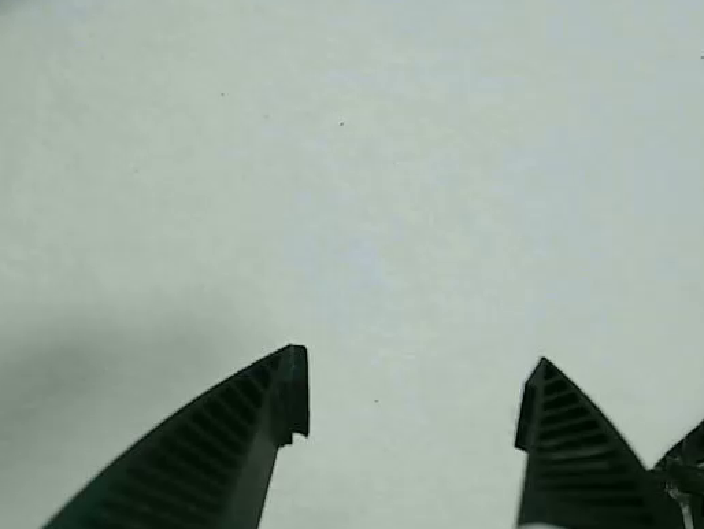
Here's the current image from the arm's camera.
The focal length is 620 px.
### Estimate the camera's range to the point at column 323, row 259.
Around 18.5 cm

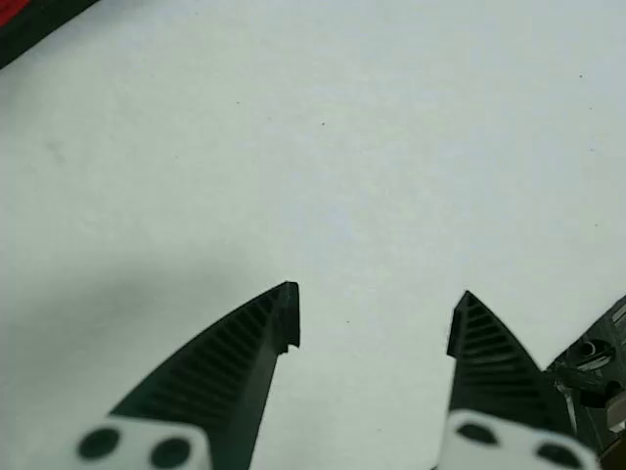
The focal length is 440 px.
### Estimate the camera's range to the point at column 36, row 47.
Around 14.8 cm

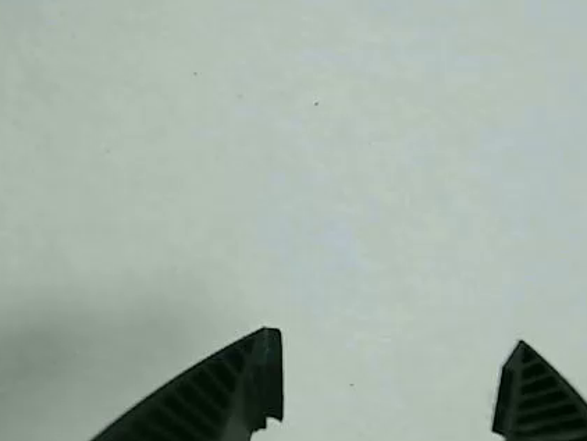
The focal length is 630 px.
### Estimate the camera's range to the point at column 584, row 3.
Around 22.8 cm

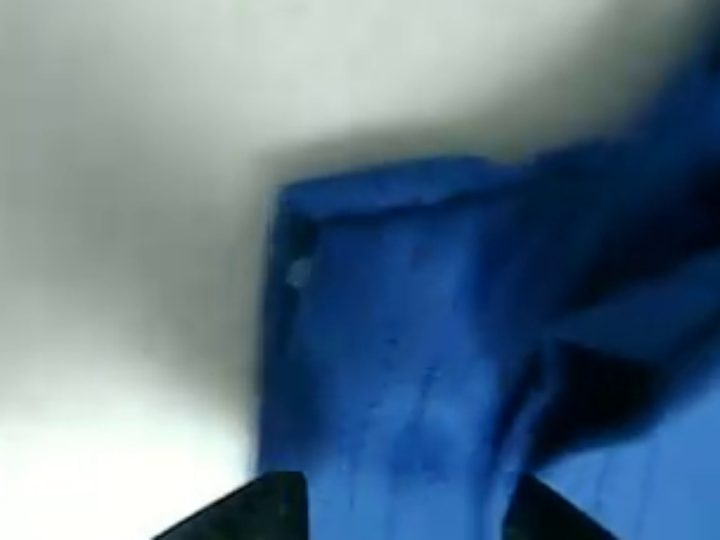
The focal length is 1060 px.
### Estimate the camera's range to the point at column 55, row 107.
Around 11.4 cm

